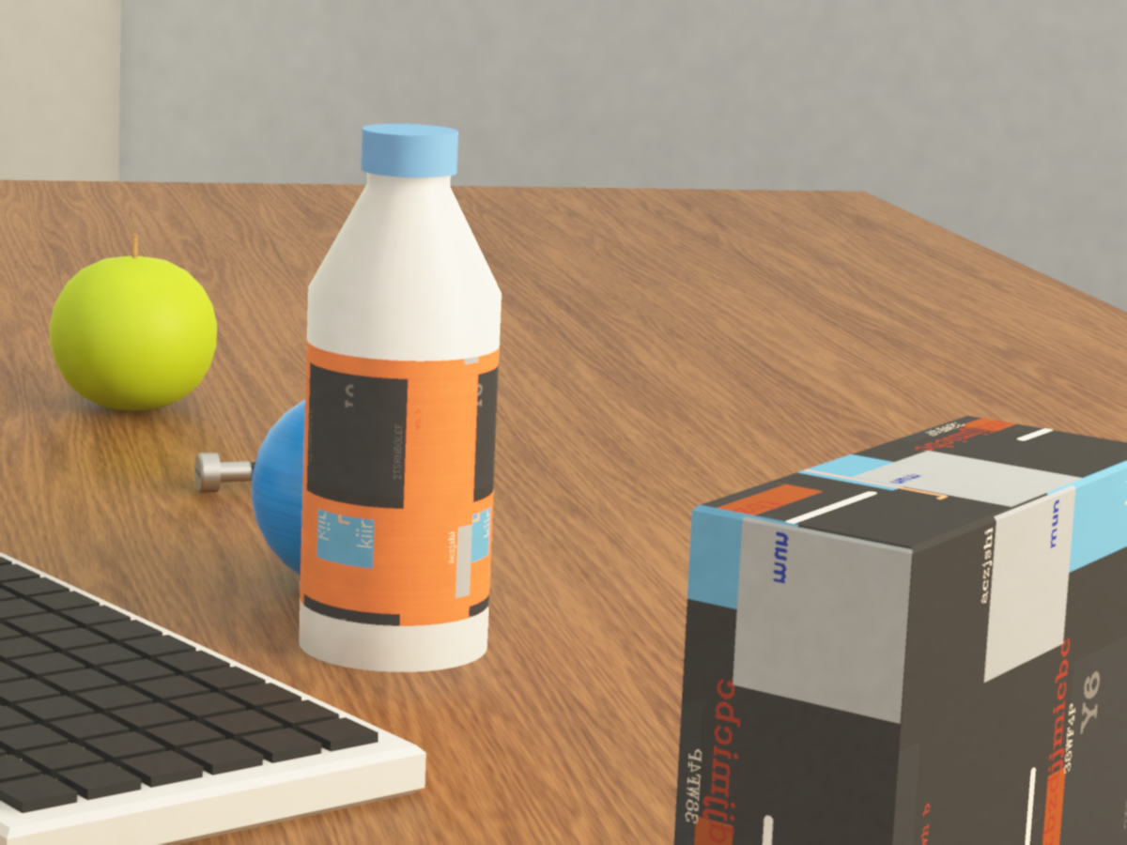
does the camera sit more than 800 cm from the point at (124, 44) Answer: No
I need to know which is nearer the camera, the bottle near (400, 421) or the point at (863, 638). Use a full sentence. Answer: In the depth comparison of the bottle near (400, 421) and the point at (863, 638), the closer one is the point at (863, 638).
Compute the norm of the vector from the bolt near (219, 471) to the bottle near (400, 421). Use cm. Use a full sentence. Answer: The distance of the bolt near (219, 471) from the bottle near (400, 421) is about 24.5 cm.
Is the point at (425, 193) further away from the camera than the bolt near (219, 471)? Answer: No
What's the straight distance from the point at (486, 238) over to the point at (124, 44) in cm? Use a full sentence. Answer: The real-world distance between the point at (486, 238) and the point at (124, 44) is approximately 279.4 cm.
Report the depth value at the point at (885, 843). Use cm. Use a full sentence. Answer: Relative to the camera, the point at (885, 843) sits at a depth of 43.5 cm.
